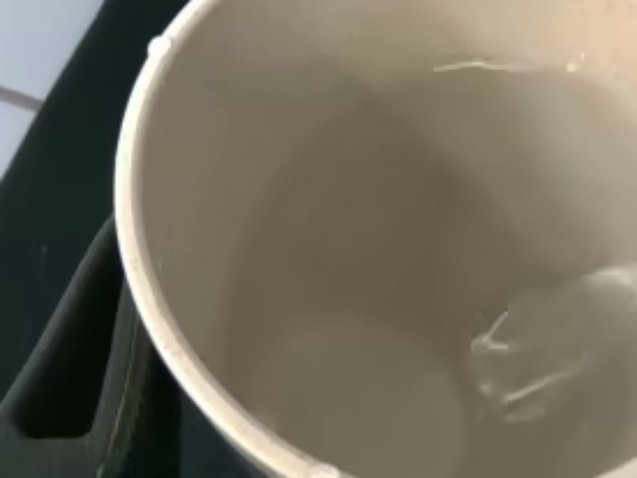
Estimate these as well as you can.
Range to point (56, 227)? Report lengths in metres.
0.399
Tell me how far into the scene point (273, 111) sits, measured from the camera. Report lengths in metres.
0.111
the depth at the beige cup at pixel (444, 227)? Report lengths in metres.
0.136
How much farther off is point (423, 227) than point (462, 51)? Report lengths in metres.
0.026
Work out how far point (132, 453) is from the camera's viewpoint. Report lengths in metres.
0.079
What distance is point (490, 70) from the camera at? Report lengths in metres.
0.111
